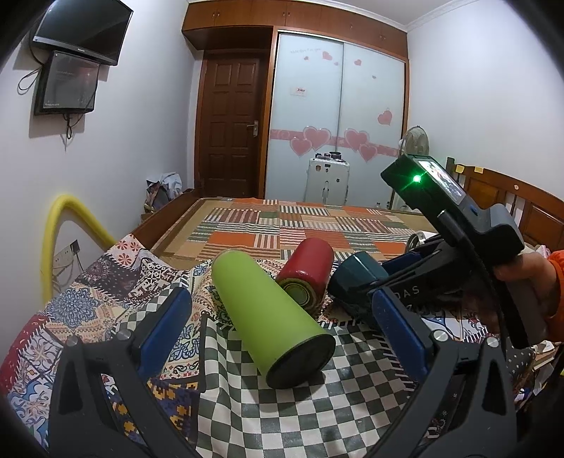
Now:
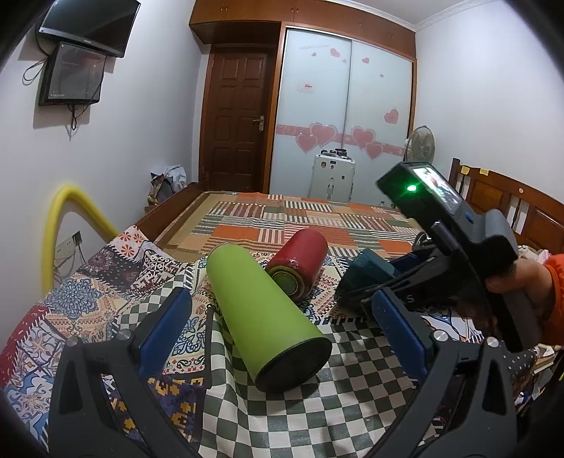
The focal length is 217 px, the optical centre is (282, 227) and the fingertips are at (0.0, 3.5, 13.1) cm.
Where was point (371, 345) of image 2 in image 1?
[363, 348]
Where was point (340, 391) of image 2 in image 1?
[332, 394]
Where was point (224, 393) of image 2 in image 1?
[217, 397]
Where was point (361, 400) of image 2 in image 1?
[352, 402]
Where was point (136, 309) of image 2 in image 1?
[134, 317]
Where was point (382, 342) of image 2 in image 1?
[374, 345]
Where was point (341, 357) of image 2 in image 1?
[332, 360]
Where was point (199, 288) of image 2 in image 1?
[194, 296]
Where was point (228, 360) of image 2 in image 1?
[222, 364]
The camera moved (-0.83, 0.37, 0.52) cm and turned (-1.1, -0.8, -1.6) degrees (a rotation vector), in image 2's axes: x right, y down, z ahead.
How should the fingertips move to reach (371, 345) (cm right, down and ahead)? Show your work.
In image 1: (363, 348)
Lens distortion: too large to triangulate
Depth ≈ 18.9 cm
Right of the camera ≈ 9.3 cm
Down from the camera ≈ 12.5 cm
Offset = (right, down, depth) − fingertips = (9.3, 12.5, 18.9) − (0.0, 3.5, 13.1) = (9.3, 9.0, 5.8) cm
Would the fingertips close on that exact spot? no
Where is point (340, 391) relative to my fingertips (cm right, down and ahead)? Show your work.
In image 1: (332, 394)
Lens distortion: too large to triangulate
Depth ≈ 14.0 cm
Right of the camera ≈ 5.0 cm
Down from the camera ≈ 14.0 cm
Offset = (right, down, depth) − fingertips = (5.0, 14.0, 14.0) − (0.0, 3.5, 13.1) = (5.0, 10.5, 0.9) cm
Would the fingertips close on that exact spot? no
